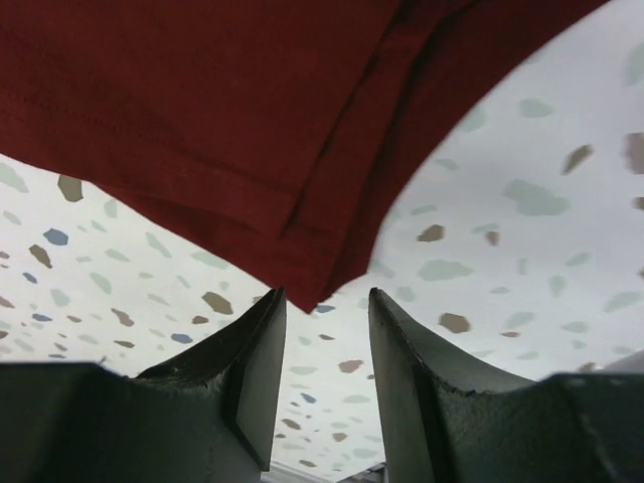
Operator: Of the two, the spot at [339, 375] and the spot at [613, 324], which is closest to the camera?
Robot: The spot at [613, 324].
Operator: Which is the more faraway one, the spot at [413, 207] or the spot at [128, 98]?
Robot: The spot at [413, 207].
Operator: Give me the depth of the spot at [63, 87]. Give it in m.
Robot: About 0.129m.
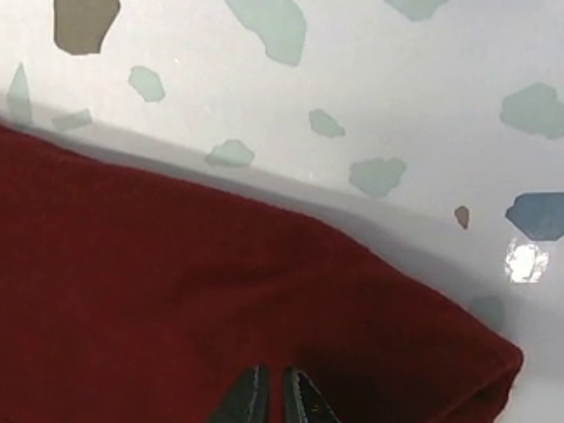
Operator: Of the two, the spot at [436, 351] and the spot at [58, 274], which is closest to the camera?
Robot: The spot at [436, 351].
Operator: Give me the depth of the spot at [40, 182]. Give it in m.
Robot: About 0.164m.
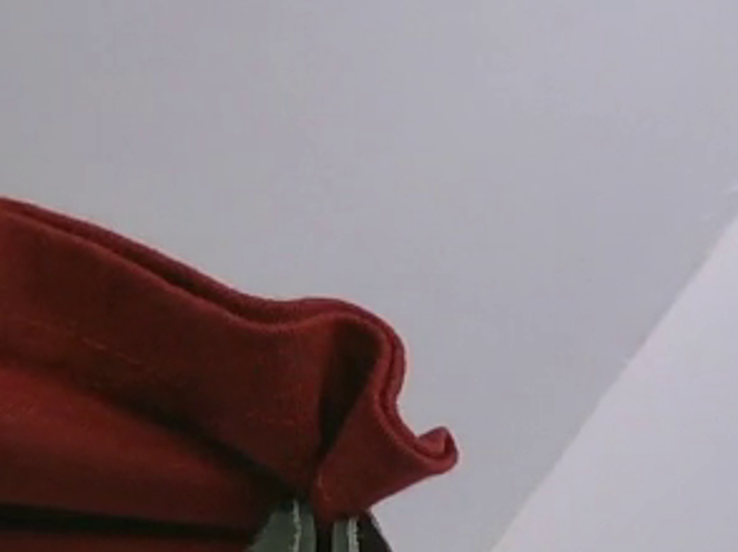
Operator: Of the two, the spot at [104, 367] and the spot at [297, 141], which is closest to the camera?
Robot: The spot at [104, 367].
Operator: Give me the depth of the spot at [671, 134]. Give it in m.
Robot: About 0.581m.
